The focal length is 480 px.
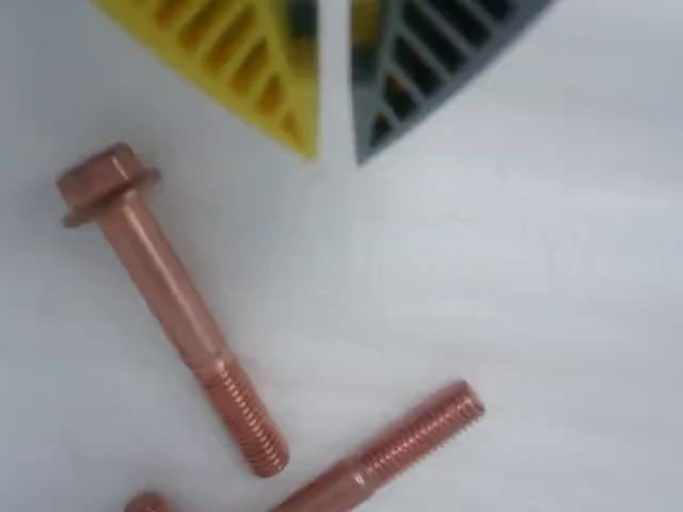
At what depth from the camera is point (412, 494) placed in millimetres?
169

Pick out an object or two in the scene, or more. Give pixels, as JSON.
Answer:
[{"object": "bolt", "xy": [176, 309]}]

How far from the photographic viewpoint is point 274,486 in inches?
6.69

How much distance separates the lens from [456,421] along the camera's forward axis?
169 mm
